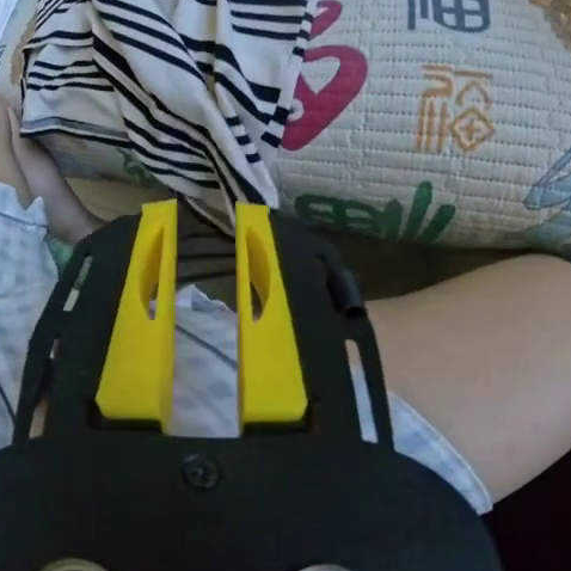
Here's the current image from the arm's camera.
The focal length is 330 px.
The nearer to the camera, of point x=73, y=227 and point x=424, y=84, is point x=424, y=84.
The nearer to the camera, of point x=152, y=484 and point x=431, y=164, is point x=152, y=484.
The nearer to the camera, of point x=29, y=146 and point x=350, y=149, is point x=350, y=149.
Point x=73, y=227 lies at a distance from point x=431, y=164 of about 579 millimetres.
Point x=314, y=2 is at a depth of 234 millimetres.
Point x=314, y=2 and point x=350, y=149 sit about 143 millimetres from each other.
